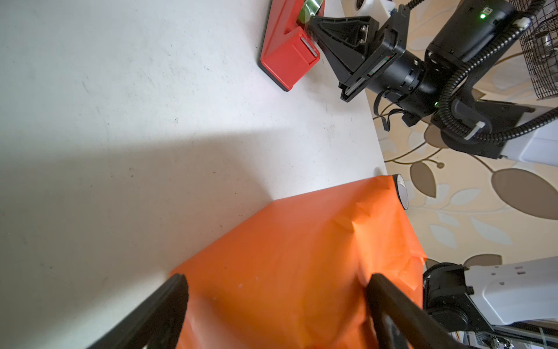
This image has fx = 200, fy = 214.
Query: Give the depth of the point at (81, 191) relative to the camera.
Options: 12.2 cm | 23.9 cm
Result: 12.2 cm
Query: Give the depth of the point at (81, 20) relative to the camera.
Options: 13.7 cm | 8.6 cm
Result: 13.7 cm
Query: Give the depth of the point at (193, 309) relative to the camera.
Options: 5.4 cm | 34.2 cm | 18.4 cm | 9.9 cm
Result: 9.9 cm
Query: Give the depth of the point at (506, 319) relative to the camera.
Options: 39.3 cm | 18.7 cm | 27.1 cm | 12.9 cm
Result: 27.1 cm
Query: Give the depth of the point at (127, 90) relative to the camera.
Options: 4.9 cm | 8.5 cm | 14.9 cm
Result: 14.9 cm
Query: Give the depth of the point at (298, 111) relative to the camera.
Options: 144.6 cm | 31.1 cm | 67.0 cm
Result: 31.1 cm
